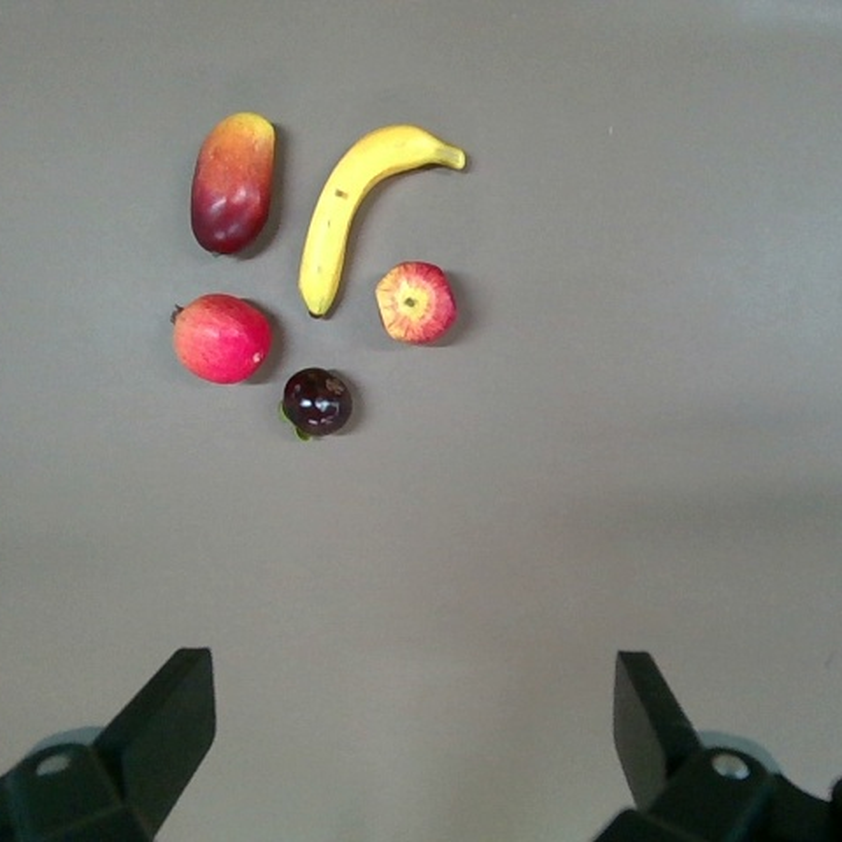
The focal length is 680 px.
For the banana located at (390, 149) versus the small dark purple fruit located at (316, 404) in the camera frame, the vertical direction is up.
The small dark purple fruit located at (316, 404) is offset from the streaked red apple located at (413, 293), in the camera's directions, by 84 mm left, 89 mm down and 27 mm forward.
